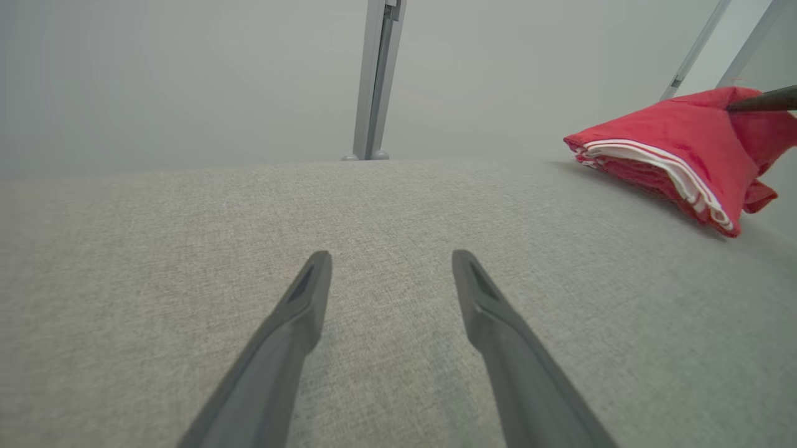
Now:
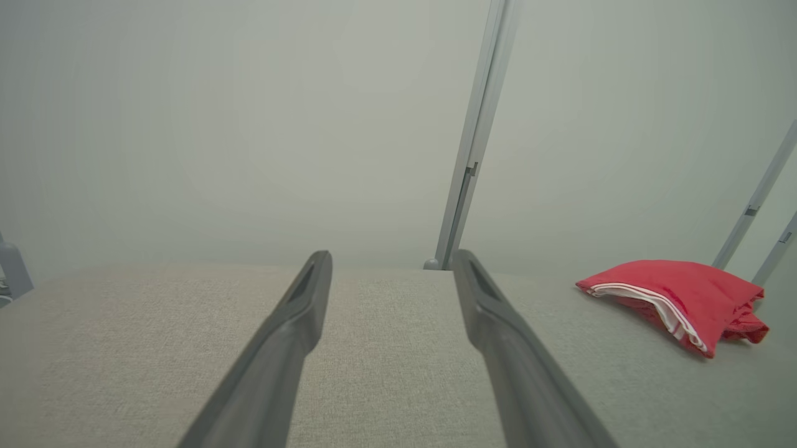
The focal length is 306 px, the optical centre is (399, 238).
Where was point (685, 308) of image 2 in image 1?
[707, 174]
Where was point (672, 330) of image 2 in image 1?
[692, 202]
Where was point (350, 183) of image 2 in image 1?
[190, 28]
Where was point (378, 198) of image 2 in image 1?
[248, 57]
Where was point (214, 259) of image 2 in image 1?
out of view
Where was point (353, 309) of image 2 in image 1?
[178, 251]
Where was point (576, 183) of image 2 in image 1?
[524, 38]
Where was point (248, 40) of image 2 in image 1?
out of view
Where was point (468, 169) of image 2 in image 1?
[388, 8]
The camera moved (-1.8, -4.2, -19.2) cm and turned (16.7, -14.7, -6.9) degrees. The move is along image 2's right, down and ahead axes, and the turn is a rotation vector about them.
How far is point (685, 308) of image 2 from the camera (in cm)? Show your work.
In image 1: (707, 174)
Lens distortion: too large to triangulate
Depth by eye: about 39.2 cm
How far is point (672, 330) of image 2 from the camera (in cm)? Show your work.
In image 1: (692, 202)
Lens distortion: too large to triangulate
Depth by eye: about 38.0 cm
